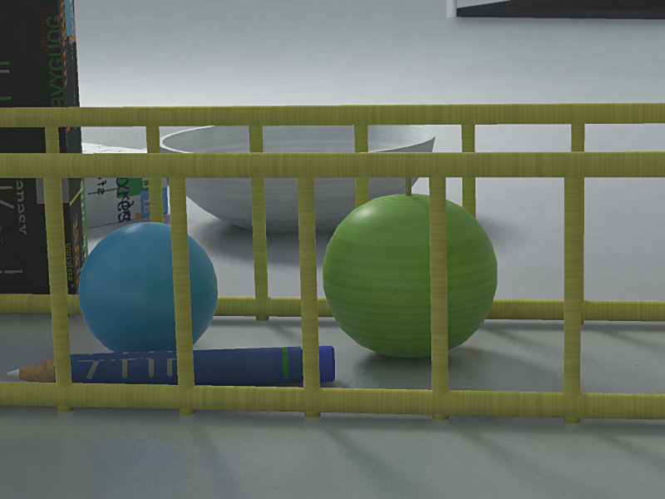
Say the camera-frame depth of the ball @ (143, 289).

Its depth is about 65.4 centimeters.

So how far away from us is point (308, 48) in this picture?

I'd say 217.4 centimeters.

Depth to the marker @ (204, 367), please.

I'd estimate 63.9 centimeters.

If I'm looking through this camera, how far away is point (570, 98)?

155.2 centimeters.

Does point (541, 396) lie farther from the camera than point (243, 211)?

no

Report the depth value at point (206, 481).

Close to 53.8 centimeters.

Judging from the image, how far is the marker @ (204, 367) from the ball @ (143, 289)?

Approximately 4.1 centimeters.

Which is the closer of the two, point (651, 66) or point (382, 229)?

Point (382, 229) is nearer the lens.

